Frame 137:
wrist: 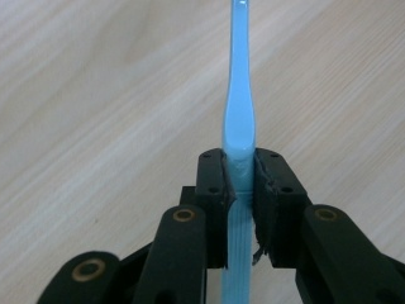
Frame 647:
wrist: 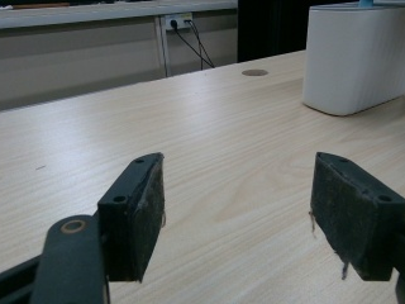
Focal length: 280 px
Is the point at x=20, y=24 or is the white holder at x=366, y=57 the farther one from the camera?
point at x=20, y=24
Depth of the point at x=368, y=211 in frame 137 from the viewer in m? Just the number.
0.147
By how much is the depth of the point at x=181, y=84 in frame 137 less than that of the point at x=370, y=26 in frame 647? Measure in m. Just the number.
0.098
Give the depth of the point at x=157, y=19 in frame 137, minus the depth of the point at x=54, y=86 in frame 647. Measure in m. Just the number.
-1.239
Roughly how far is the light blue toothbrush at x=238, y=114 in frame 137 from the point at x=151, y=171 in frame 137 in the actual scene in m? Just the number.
0.080
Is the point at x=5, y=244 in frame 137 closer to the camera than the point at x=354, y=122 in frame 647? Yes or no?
yes
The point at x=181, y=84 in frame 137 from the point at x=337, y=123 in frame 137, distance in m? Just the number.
0.093
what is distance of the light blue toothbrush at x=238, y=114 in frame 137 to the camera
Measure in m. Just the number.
0.084
